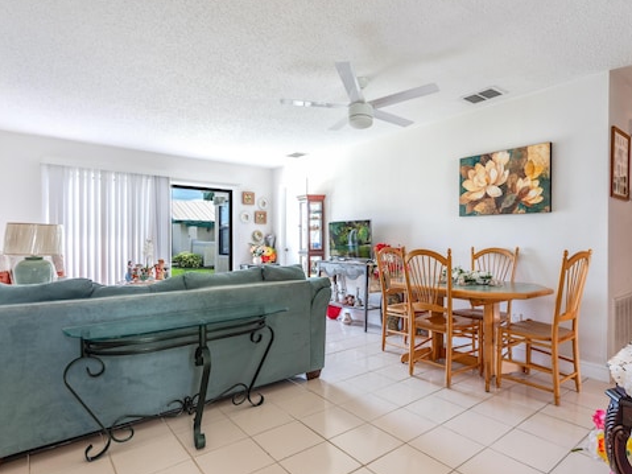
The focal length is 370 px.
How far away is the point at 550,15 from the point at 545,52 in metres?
0.49

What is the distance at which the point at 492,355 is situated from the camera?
8.86 feet

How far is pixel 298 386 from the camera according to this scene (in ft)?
9.38

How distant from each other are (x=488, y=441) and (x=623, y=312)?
6.65ft

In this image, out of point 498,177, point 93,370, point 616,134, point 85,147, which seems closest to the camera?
point 93,370

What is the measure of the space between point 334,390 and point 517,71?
2.88 meters

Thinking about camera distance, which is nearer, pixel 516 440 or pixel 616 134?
pixel 516 440

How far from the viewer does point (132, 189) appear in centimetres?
585

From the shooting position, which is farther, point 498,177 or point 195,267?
point 195,267

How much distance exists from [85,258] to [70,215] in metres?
0.60

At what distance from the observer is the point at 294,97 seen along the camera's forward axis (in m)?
3.57

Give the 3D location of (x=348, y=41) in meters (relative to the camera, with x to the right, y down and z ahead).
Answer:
(0.23, -1.32, 2.52)

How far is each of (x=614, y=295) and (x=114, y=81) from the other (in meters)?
4.54

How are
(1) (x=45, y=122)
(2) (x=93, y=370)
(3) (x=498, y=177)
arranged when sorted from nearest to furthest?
(2) (x=93, y=370) < (3) (x=498, y=177) < (1) (x=45, y=122)

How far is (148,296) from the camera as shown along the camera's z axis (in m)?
2.31

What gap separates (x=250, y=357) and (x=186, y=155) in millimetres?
4361

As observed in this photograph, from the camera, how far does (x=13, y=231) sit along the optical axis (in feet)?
11.1

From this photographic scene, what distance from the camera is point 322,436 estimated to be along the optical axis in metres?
2.10

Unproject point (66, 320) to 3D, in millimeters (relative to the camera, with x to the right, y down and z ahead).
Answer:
(-1277, 433, 2082)

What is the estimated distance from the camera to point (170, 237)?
6.04 meters

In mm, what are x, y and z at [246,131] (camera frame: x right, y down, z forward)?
(-839, -1309, 4769)

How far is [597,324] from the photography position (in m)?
2.78

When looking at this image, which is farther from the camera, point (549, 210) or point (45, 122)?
point (45, 122)
